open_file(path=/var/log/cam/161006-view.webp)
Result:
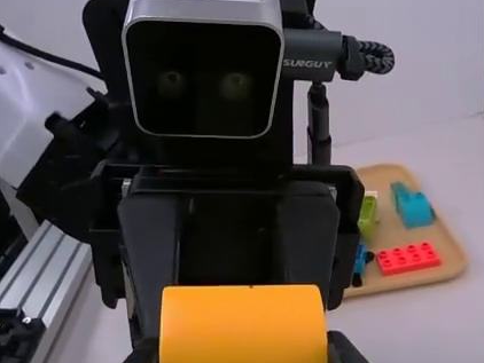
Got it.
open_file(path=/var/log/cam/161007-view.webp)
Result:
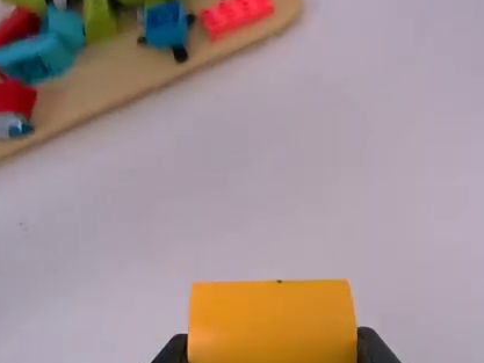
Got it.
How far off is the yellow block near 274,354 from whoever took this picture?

8.3 centimetres

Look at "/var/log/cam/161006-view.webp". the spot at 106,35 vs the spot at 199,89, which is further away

The spot at 106,35

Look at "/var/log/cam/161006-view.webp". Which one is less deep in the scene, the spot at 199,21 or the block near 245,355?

The block near 245,355

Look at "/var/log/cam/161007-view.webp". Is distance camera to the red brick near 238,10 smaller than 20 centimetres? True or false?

False

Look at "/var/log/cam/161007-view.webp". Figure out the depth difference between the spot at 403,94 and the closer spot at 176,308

4.6 centimetres

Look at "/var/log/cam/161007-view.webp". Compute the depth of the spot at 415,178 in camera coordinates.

31.6 centimetres

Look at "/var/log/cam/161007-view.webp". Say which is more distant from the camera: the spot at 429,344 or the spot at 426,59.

The spot at 426,59

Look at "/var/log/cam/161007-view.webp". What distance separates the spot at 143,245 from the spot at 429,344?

20.3 centimetres

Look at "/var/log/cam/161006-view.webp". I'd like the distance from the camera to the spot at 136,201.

14.1 centimetres

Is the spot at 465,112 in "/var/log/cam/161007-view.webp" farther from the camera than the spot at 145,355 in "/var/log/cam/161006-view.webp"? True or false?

True

